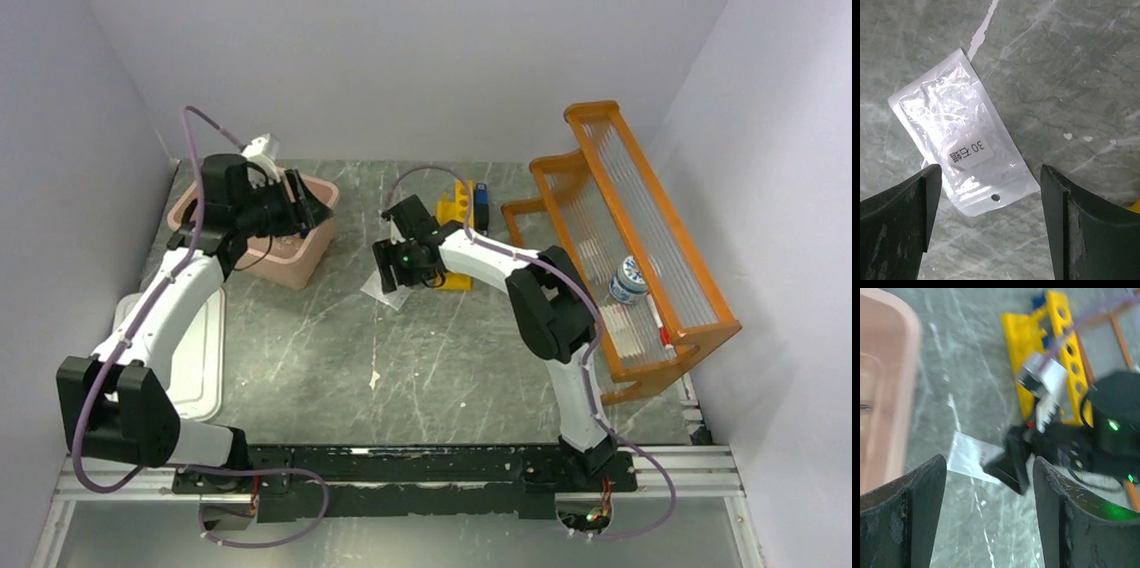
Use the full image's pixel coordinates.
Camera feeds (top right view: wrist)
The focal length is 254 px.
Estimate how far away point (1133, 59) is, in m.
0.122
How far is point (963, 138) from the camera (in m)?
0.158
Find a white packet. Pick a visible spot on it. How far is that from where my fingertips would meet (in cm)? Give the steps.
Where the fingertips would meet: pixel (990, 170), depth ≈ 14.9 cm
White packet: pixel (964, 156), depth ≈ 16.2 cm
Forward = object depth - fingertip depth = 16.2 - 14.9 = 1.3 cm
Right of the fingertips ≈ -1.7 cm
Down from the fingertips ≈ -0.7 cm
Total distance = √(forward² + right² + down²) = √(1.3² + (-1.7)² + (-0.7)²) = 2.3 cm
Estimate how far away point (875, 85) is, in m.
0.161
